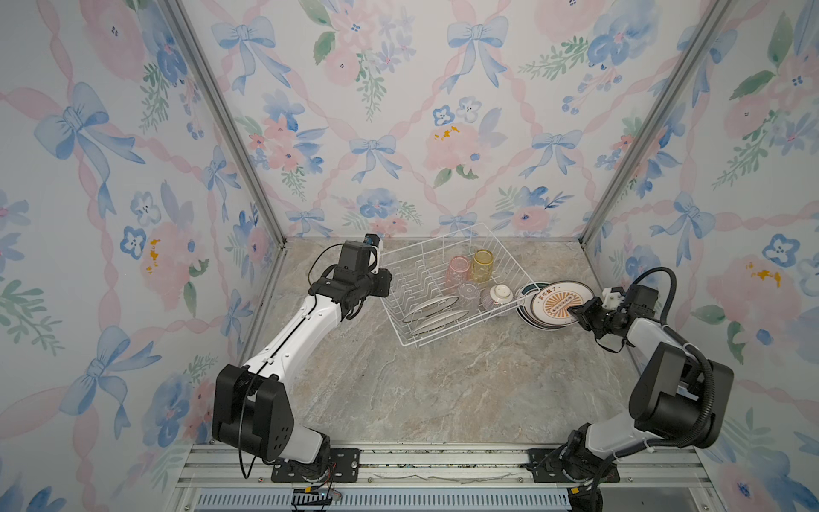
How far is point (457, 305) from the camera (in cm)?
97.7
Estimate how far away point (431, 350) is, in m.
0.946
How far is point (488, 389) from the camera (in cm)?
87.3
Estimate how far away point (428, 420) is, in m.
0.824
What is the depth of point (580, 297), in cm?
93.8
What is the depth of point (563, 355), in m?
0.940
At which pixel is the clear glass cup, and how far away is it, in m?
(466, 298), 0.932 m
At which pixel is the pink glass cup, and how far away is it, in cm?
(458, 277), 103.2 cm
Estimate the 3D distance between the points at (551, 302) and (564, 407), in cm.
29.6
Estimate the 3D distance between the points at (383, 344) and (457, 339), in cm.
22.4
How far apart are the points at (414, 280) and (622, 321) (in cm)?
60.4
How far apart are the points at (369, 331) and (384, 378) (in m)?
0.158
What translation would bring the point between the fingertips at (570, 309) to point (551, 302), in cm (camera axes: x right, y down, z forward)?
-3.5, -1.7, 4.6
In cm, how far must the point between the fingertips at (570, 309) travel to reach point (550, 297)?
8.0
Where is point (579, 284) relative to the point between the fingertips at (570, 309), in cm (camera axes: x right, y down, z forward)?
4.7, -7.2, 3.5
